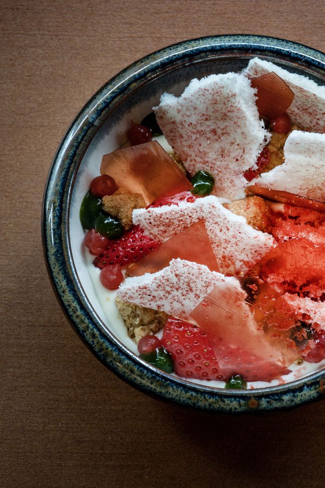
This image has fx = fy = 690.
* **3D distance between the rhubarb jelly slice near <240, 335> and the sliced strawberry near <127, 249>:** 2.2 inches
* **est. length of the rhubarb jelly slice near <240, 335>:** 1.6 inches
* **the rhubarb jelly slice near <240, 335> distance from viewpoint:** 10.4 inches
* **width of the rhubarb jelly slice near <240, 335>:** 1.0 inches
